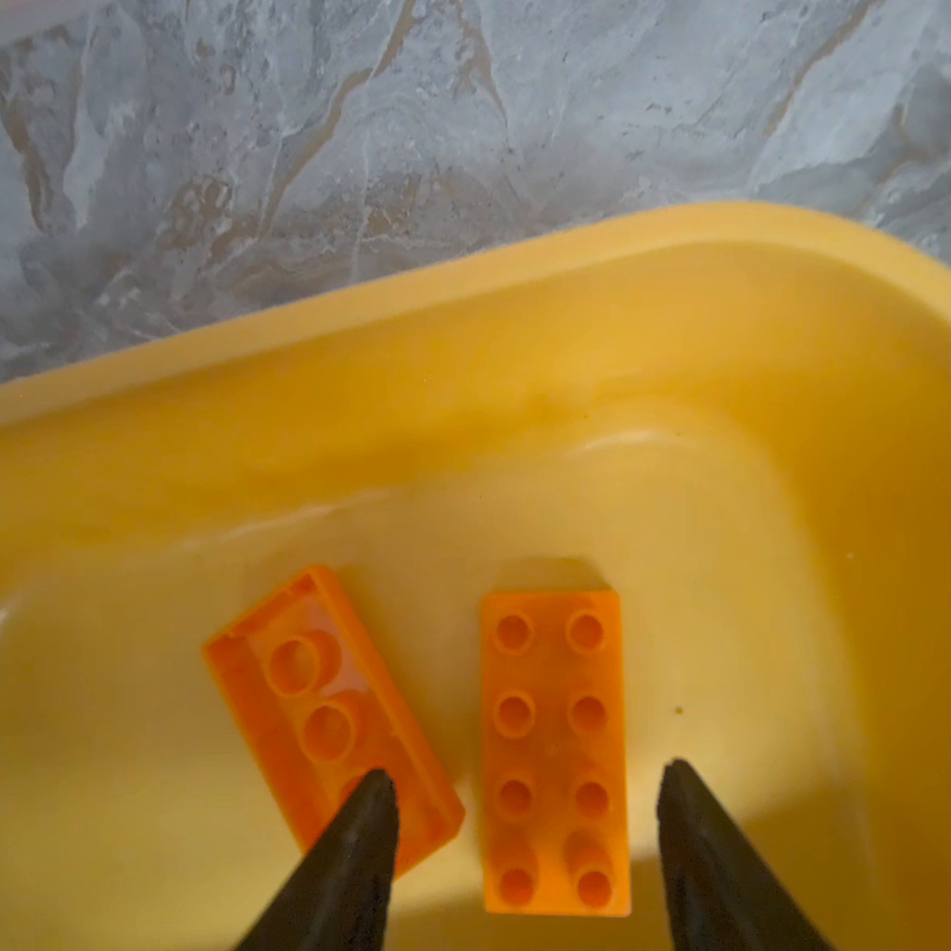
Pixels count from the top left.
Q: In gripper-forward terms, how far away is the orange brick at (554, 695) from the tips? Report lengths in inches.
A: 0.9 in
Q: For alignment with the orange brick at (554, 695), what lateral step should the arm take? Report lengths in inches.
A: right: 0.3 in
